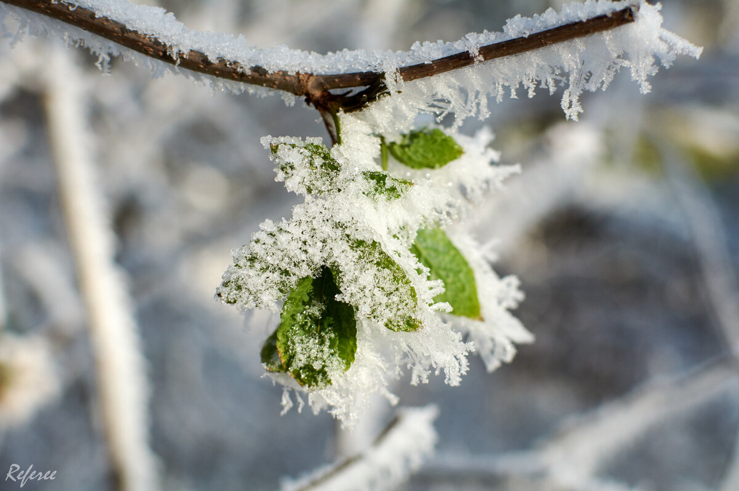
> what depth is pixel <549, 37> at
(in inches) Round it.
~3 inches
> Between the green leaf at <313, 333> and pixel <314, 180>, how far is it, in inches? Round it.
~1 inch
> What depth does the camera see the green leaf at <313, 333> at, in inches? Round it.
~4 inches
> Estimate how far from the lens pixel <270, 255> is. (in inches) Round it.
~4 inches
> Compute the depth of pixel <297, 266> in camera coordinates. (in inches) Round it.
~4 inches
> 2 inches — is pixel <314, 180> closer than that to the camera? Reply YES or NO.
NO
